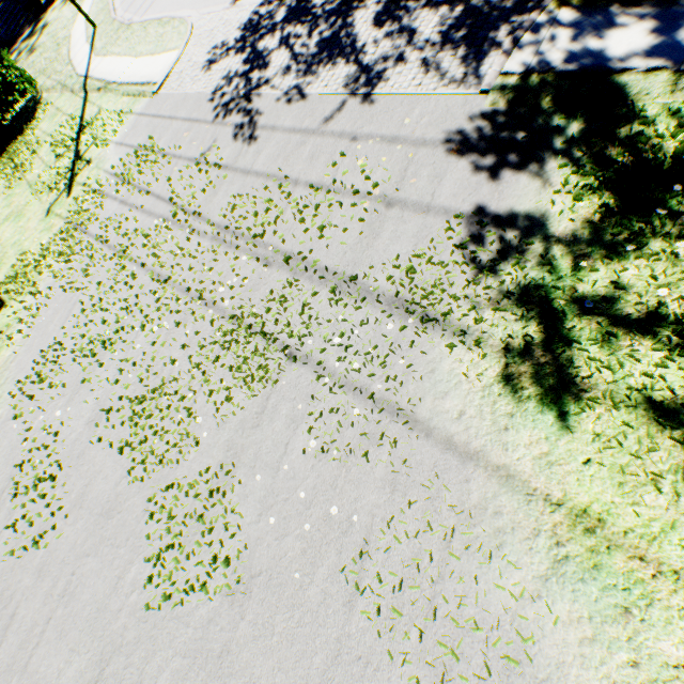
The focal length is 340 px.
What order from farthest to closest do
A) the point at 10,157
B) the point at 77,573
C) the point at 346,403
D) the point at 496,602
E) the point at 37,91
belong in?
the point at 37,91 > the point at 10,157 > the point at 77,573 > the point at 346,403 > the point at 496,602

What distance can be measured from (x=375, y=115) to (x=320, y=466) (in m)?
5.86

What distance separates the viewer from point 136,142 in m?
9.58

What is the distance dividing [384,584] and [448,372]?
225 centimetres

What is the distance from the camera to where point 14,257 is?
32.7 feet

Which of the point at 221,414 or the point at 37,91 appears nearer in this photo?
the point at 221,414

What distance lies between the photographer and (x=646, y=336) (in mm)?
3289

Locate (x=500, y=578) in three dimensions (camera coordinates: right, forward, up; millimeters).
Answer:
(1403, 3023, -2093)

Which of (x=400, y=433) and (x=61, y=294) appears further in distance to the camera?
(x=61, y=294)

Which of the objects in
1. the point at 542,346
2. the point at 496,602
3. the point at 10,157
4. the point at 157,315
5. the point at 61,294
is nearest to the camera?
the point at 496,602

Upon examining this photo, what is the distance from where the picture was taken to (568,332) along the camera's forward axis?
11.7 feet

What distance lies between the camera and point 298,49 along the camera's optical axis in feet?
25.7

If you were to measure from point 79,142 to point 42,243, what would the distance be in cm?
435

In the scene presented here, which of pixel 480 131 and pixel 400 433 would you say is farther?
pixel 480 131

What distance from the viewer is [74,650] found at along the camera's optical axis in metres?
4.45

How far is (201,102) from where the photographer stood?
8914 millimetres

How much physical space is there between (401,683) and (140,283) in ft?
24.2

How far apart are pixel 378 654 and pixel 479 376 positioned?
284 centimetres

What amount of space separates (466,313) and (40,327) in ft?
30.4

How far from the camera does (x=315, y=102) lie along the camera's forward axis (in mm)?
6887

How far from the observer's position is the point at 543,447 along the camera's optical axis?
328 centimetres

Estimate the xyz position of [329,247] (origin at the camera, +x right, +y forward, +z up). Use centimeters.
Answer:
(-19, 530, 147)

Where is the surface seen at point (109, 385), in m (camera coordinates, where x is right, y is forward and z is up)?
(-4.18, 6.15, -0.78)
